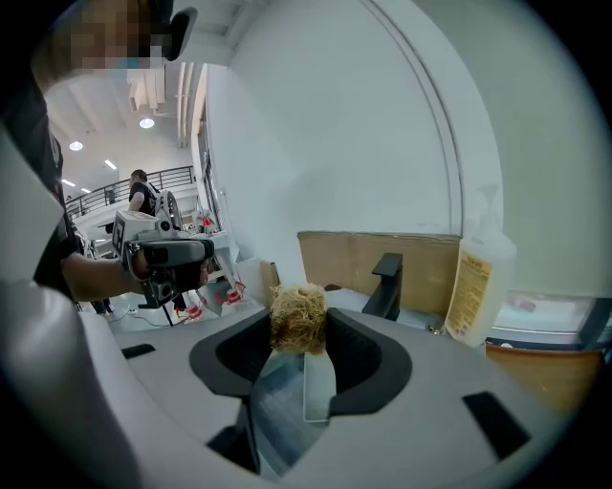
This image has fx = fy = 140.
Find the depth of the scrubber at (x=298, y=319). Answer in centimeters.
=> About 9.1 cm from the camera.
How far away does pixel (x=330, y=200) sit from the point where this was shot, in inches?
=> Roughly 20.0 in from the viewpoint.
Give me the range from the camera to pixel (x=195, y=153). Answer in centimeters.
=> 425.2 cm, roughly.
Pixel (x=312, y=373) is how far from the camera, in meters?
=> I'd say 0.315 m.
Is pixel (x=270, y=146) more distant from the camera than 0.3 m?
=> yes
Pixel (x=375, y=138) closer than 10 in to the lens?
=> no
